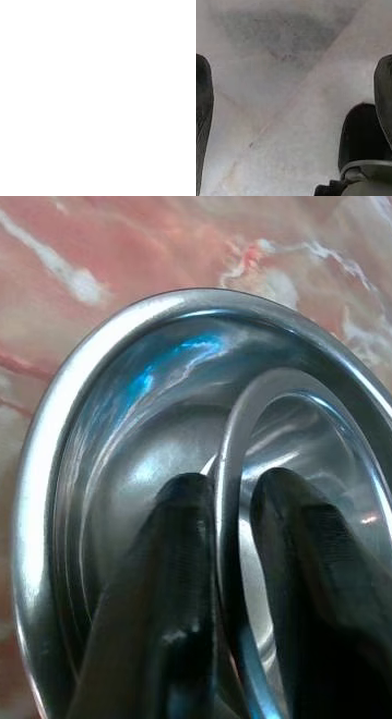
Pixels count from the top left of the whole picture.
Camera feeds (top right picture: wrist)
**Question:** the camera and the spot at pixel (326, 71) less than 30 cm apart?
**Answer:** Nope.

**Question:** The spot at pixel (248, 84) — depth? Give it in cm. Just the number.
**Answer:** 64

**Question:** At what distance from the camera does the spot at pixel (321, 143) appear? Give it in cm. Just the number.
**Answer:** 63

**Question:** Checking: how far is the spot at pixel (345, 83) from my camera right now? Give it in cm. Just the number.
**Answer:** 62

